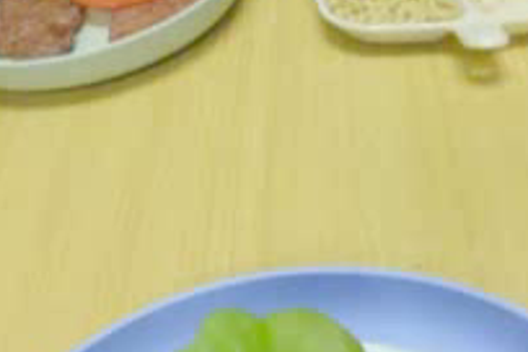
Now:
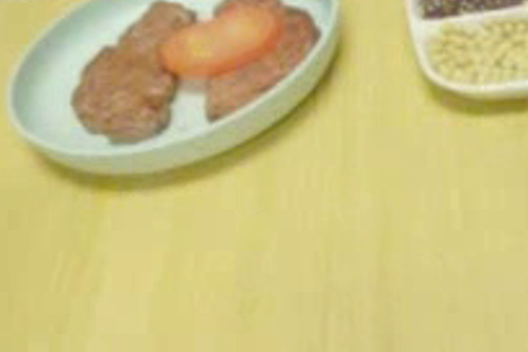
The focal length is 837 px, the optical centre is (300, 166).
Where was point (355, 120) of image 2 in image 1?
[252, 53]
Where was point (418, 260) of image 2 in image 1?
[300, 176]
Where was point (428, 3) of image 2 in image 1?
out of view
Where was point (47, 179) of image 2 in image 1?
out of view
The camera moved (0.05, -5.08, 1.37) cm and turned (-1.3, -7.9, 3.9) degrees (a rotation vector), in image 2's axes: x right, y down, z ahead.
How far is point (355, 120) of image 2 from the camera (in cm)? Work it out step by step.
Match in image 1: (252, 53)
Lens distortion: too large to triangulate
Depth ≈ 43.7 cm
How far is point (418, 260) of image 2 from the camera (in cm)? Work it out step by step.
Match in image 1: (300, 176)
Lens distortion: too large to triangulate
Depth ≈ 35.1 cm
